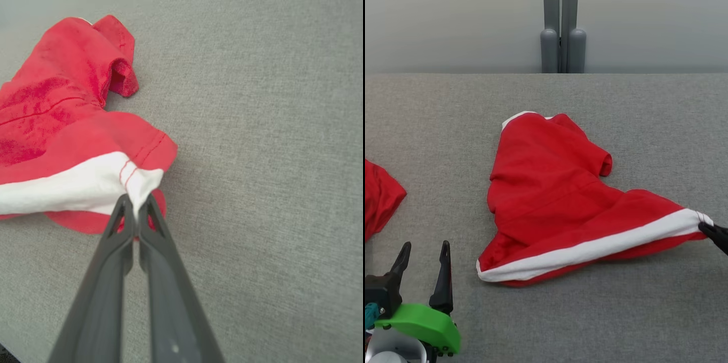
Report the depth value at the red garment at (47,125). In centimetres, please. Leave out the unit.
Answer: 21.4
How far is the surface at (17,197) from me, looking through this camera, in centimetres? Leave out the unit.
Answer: 16.5
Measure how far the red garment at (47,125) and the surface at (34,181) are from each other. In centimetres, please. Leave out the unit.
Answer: 7.5
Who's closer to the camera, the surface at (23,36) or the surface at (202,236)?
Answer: surface at (202,236)
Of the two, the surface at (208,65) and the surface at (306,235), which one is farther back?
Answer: surface at (208,65)
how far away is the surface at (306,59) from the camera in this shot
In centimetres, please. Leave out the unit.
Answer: 22.1
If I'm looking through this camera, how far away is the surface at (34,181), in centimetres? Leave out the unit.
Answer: 16.4
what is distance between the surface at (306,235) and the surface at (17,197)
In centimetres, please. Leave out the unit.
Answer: 19.7
